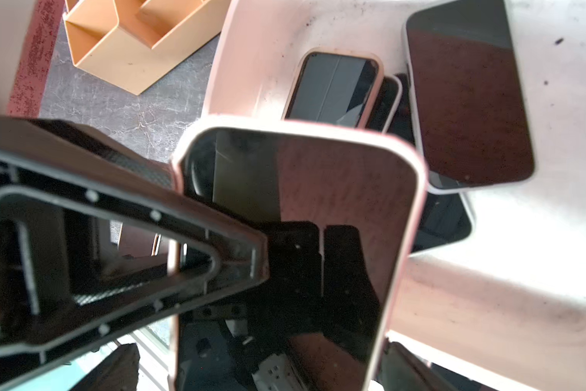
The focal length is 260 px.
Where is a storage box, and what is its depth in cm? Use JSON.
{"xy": [135, 29], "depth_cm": 29.7}
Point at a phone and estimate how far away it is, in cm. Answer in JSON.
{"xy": [468, 109], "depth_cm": 20.7}
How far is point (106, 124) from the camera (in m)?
0.42
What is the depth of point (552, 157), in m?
0.20
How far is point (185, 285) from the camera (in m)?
0.08
